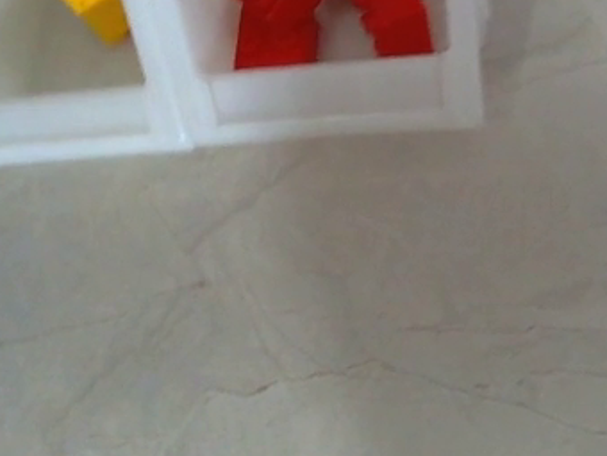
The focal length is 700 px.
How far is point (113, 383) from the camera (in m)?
0.288
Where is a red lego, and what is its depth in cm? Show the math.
Position in the image: (263, 47)
Endpoints: (238, 38), (318, 38)
Span in the image = 318 - 238 = 80 px
Physical span ≈ 3.5 cm
Distance from the camera = focal length × physical span / span in the image = 700 × 3.5 / 80 = 30.6 cm
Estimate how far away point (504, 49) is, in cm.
31.0
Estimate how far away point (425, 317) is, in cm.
27.3
